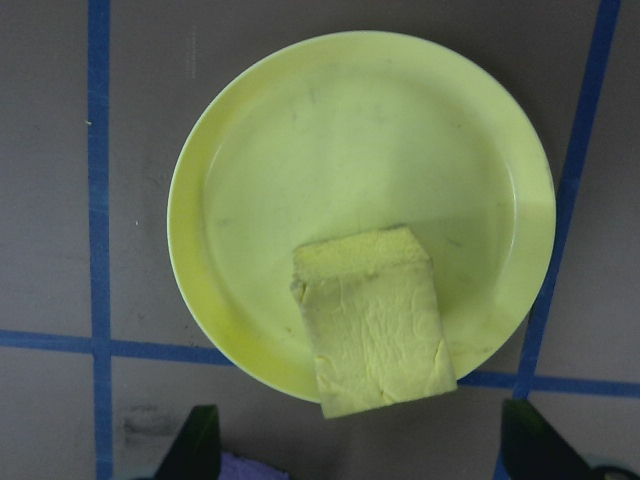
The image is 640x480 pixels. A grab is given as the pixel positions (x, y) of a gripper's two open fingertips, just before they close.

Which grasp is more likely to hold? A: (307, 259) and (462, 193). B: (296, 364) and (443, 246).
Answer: B

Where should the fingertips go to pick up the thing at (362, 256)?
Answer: [[287, 326], [449, 290]]

